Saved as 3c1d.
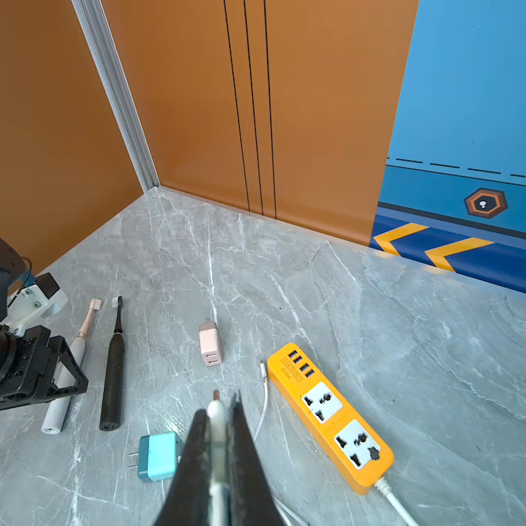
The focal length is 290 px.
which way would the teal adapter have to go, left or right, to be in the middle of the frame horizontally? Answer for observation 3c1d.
Right.

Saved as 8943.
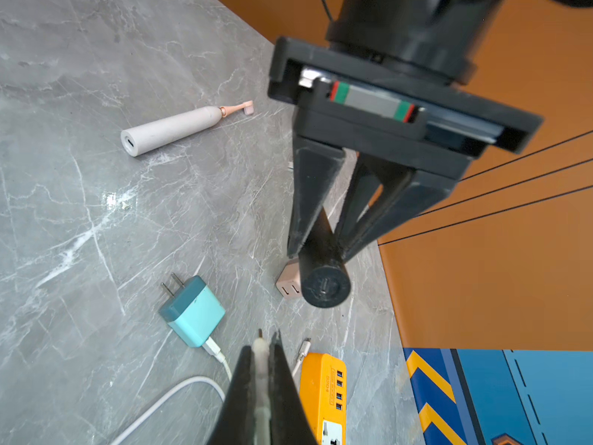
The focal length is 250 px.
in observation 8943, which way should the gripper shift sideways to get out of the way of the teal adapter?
Right.

